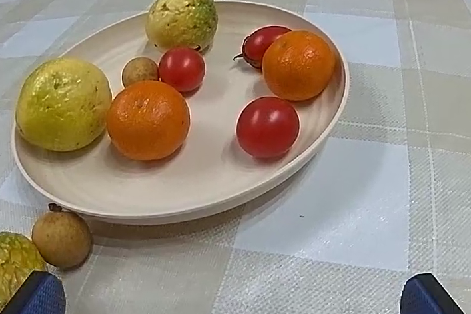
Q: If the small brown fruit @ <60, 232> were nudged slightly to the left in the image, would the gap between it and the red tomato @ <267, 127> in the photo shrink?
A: No.
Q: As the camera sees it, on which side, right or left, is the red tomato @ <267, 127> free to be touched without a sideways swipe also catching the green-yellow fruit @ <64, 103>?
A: Right.
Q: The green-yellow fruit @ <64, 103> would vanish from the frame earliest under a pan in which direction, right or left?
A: Right.
